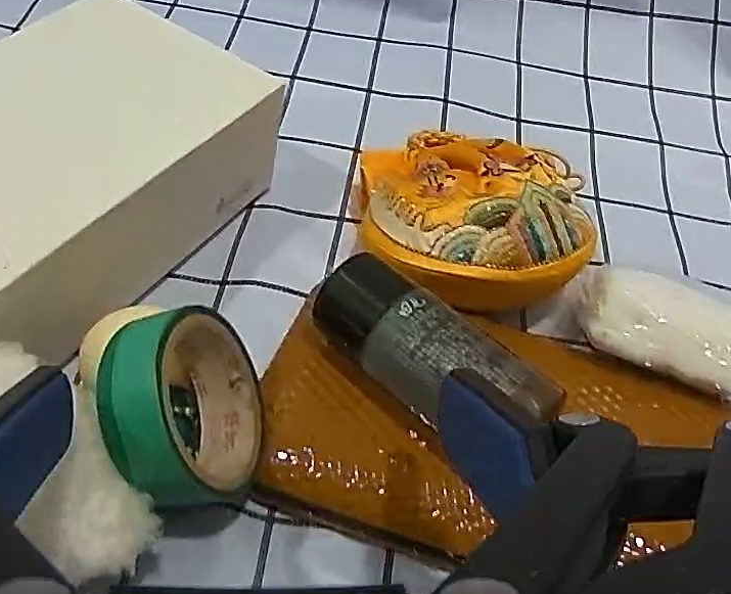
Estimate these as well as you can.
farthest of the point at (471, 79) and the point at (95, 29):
point at (471, 79)
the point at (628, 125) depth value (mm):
345
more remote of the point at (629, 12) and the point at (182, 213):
point at (629, 12)
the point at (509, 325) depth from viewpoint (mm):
251
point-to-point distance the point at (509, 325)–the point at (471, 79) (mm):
150
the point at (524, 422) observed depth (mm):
106
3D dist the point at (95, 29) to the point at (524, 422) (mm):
226
